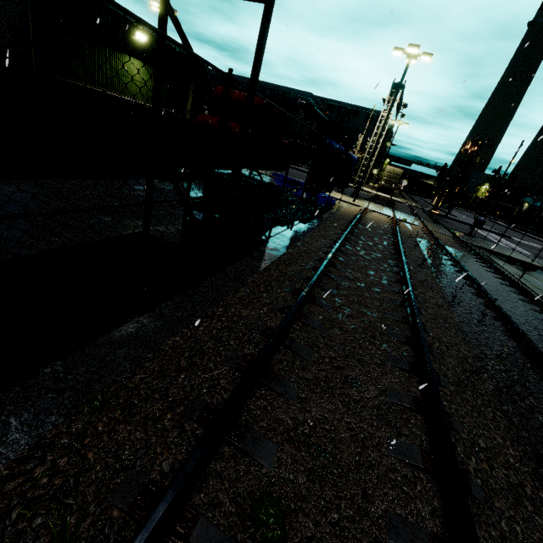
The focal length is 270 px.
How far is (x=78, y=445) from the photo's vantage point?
84.1 inches

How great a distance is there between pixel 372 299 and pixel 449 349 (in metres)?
1.64

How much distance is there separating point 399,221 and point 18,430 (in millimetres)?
20839

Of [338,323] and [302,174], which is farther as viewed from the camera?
[302,174]

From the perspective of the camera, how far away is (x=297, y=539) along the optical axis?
1929 millimetres

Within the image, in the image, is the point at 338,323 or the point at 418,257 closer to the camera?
the point at 338,323

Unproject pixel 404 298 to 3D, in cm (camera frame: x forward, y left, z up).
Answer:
(644, -315, -63)

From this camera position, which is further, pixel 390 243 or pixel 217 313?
pixel 390 243

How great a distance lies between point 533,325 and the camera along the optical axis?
7234mm

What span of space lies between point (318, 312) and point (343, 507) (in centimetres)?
287

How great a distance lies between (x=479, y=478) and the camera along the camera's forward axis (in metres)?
2.73

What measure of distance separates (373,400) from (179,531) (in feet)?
7.90

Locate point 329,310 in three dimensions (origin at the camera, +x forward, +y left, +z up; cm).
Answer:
(495, -106, -72)

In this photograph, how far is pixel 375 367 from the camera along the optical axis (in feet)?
12.7

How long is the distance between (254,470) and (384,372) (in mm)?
2368

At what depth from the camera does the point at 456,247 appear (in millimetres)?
15297

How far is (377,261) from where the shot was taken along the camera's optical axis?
8.57 metres

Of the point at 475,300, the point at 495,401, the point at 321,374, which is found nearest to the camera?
the point at 321,374

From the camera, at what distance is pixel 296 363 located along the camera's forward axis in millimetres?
3498

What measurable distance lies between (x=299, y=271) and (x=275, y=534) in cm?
476

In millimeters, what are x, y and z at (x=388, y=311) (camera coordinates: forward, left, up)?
(5578, -2397, -828)

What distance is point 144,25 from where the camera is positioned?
7.57ft

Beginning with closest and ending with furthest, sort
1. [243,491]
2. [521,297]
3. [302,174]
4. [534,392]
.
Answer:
[243,491] < [534,392] < [521,297] < [302,174]
